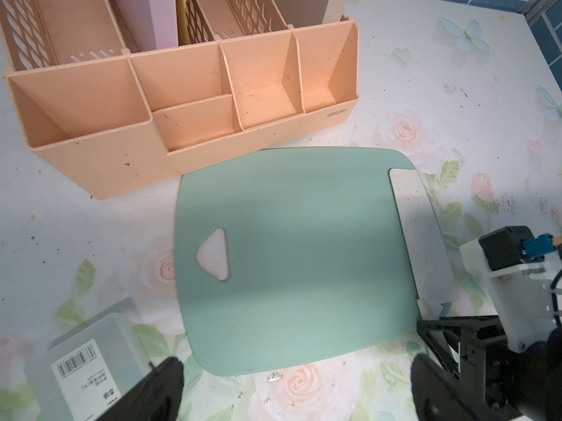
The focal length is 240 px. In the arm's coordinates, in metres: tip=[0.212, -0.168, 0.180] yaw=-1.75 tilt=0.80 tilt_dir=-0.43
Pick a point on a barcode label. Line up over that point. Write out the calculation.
Barcode label: at (86, 365)
Spot straight below the gripper: (258, 316)
Gap right in the image ≈ -0.143 m
Gap up in the image ≈ -0.032 m
Image right, in the arm's axes = (cos(yaw), sin(yaw)) = (cos(-1.75), sin(-1.75)) = (-0.178, -0.984)
Image up, in the arm's axes = (-sin(yaw), cos(yaw)) = (0.984, -0.178)
Move = gap right × image right + gap up × image up = -0.143 × (-0.178, -0.984) + (-0.032) × (0.984, -0.178) = (-0.006, 0.146) m
Target = tip + move = (0.212, -0.168) + (-0.006, 0.146) = (0.206, -0.022) m
Length of the move = √((-0.006)² + 0.146²) = 0.146 m
Lined up to begin with (within 0.02 m)? 0.146 ≥ 0.02, so no
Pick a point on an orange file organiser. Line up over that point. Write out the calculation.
Orange file organiser: at (185, 109)
Spot straight below the gripper: (258, 316)
Gap right in the image ≈ -0.086 m
Gap up in the image ≈ 0.185 m
Image right, in the arm's axes = (cos(yaw), sin(yaw)) = (cos(-1.75), sin(-1.75)) = (-0.178, -0.984)
Image up, in the arm's axes = (-sin(yaw), cos(yaw)) = (0.984, -0.178)
Move = gap right × image right + gap up × image up = -0.086 × (-0.178, -0.984) + 0.185 × (0.984, -0.178) = (0.197, 0.052) m
Target = tip + move = (0.212, -0.168) + (0.197, 0.052) = (0.409, -0.116) m
Length of the move = √(0.197² + 0.052²) = 0.204 m
Lined up to begin with (within 0.02 m)? 0.204 ≥ 0.02, so no
